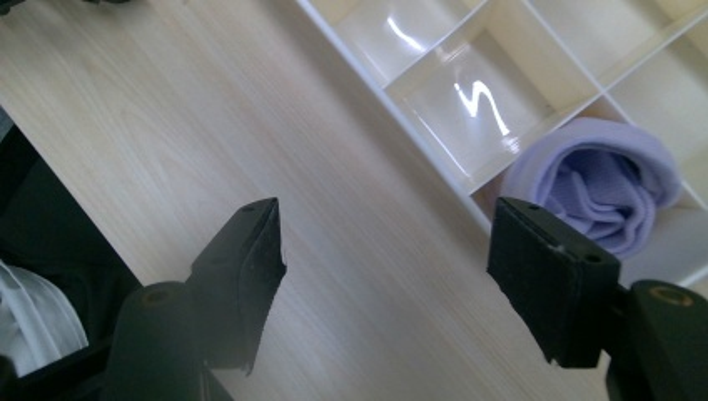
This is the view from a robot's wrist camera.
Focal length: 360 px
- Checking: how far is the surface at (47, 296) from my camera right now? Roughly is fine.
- roughly 32 centimetres
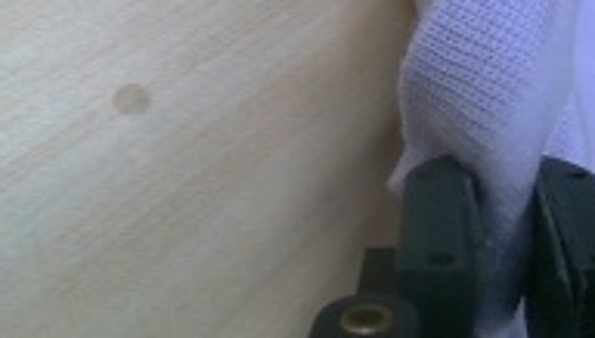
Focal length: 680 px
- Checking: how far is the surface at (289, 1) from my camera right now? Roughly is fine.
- roughly 15 centimetres
